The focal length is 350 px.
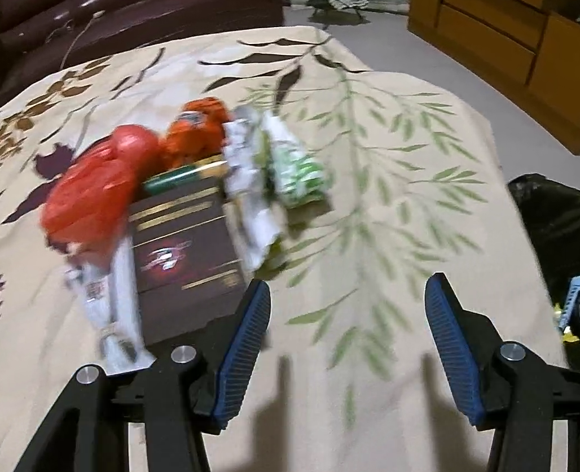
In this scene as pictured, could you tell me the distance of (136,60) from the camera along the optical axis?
0.413 meters

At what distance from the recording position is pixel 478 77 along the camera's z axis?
1.401 meters

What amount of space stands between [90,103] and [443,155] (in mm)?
345

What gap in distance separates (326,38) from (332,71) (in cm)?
16.0

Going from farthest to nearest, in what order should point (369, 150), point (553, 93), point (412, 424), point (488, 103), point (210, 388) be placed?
point (488, 103) > point (553, 93) > point (369, 150) > point (412, 424) > point (210, 388)

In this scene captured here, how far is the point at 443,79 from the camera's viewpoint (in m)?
1.401

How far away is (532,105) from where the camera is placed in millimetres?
1136

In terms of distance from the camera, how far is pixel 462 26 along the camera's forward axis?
52.80 inches

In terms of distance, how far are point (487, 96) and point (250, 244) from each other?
61.81 inches

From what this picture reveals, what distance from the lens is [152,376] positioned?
0.073 m

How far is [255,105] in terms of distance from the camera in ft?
0.872

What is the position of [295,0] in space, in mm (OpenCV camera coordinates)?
(-24, -1714, 2133)

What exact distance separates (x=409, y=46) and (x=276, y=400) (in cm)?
201.3

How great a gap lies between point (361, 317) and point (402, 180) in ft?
0.304

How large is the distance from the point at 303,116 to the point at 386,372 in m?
0.192

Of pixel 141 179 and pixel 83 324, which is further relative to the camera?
pixel 141 179

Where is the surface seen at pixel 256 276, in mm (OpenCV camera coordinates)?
(-17, 21, 176)

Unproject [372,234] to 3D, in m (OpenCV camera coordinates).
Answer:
(0.043, -0.001, 0.181)

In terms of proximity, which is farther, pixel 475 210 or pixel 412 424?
pixel 475 210

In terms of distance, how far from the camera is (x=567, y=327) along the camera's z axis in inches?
12.12

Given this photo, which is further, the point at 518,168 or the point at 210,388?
the point at 518,168

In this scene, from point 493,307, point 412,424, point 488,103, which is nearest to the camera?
point 412,424

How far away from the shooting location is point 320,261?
6.96 inches
